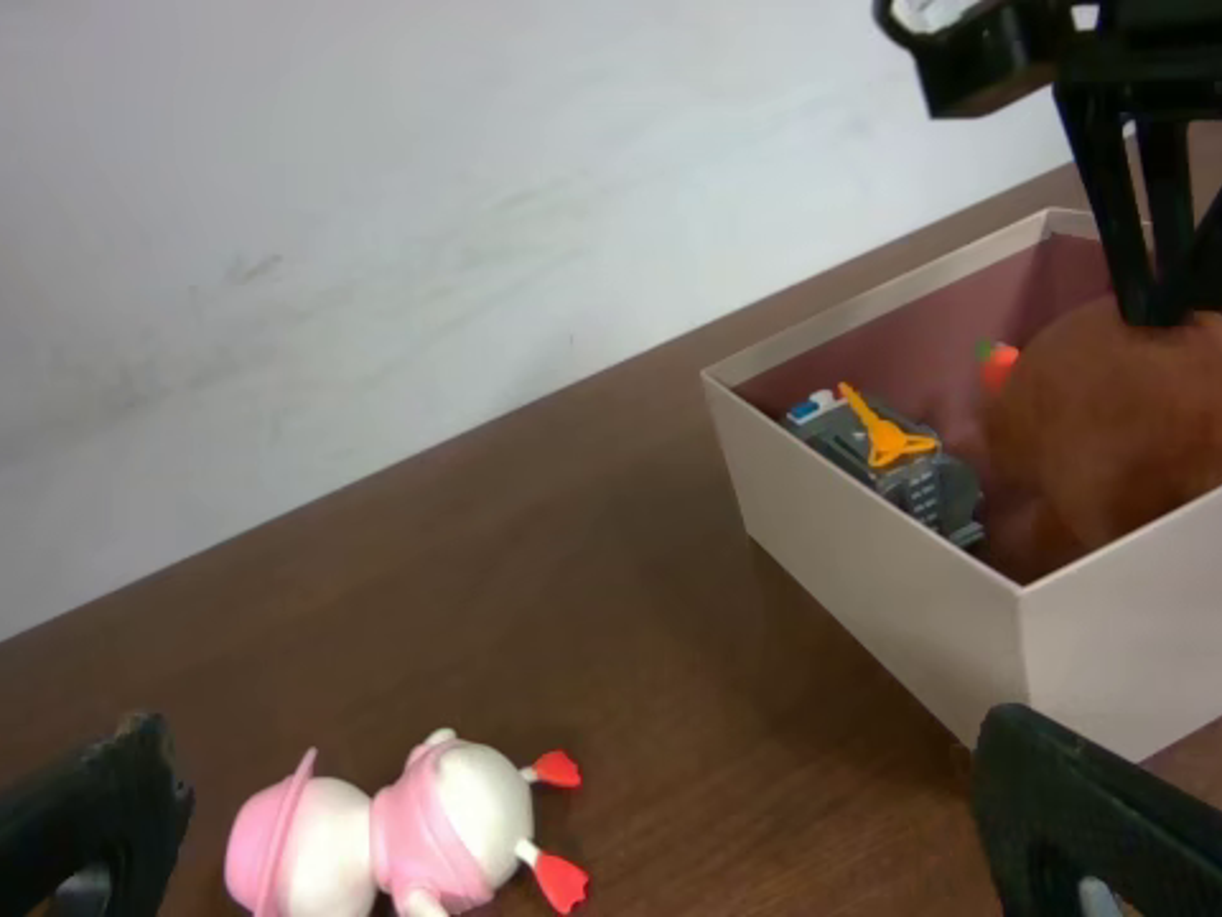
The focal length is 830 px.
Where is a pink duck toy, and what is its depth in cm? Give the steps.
Location: (426, 844)
Edge pixels: (234, 827), (529, 820)
Size in the image = √((529 − 234)² + (827 − 820)²) = 295 px
Real size ≈ 10.2 cm
Depth = focal length × real size ÷ size in the image = 830 × 10.2 ÷ 295 = 28.7 cm
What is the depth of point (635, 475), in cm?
50.0
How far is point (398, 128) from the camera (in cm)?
54.3
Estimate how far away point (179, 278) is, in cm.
54.2
